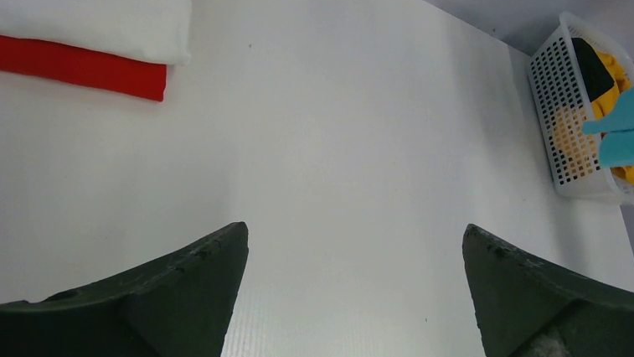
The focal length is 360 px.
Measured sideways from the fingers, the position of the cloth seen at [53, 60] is 0.231 metres left.
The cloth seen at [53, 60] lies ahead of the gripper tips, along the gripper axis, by 0.167 metres.
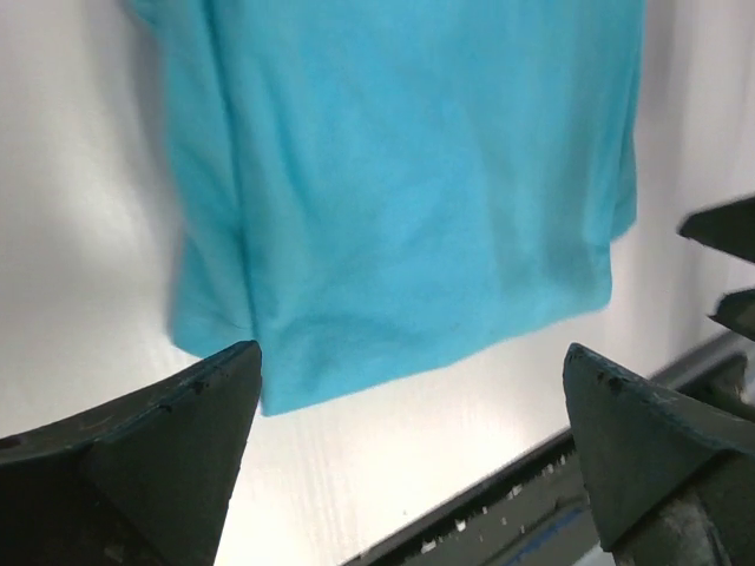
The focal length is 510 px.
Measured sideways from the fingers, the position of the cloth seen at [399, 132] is 0.004 metres left.
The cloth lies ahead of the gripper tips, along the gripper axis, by 0.104 metres.
